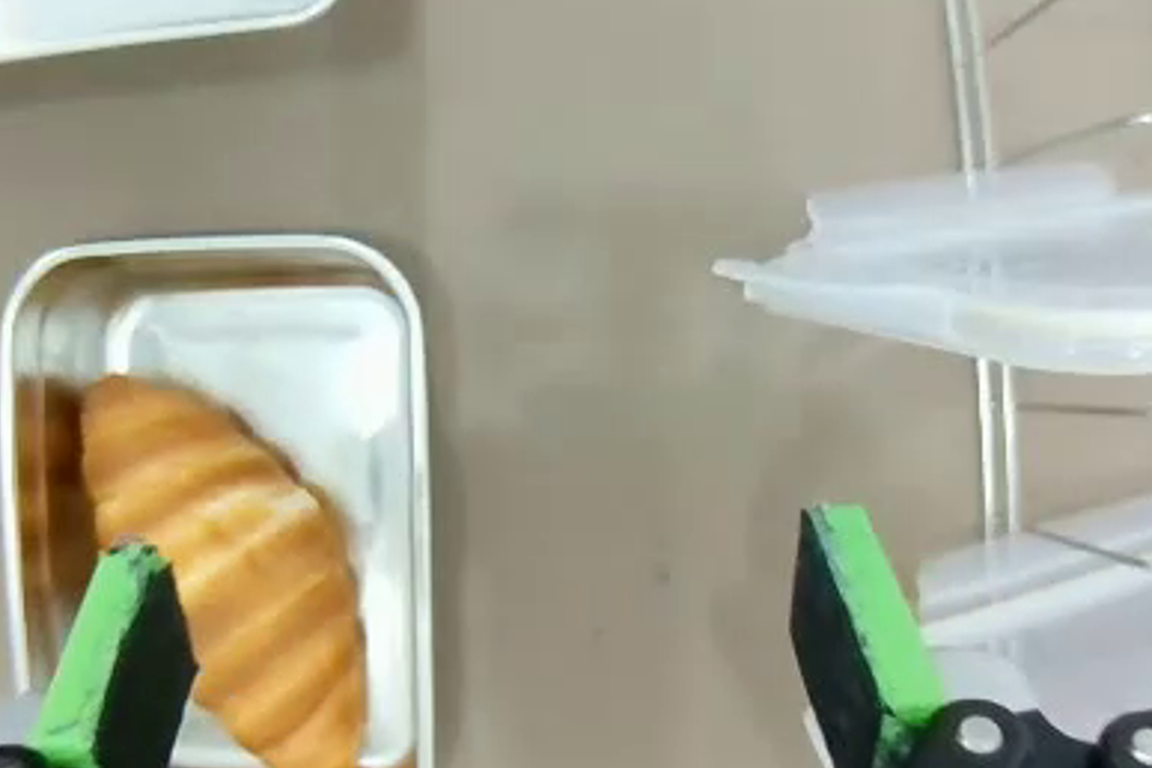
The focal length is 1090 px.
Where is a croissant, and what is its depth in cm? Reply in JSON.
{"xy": [236, 564], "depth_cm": 30.3}
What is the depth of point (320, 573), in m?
0.316
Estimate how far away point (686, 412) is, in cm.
33.6
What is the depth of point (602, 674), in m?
0.336
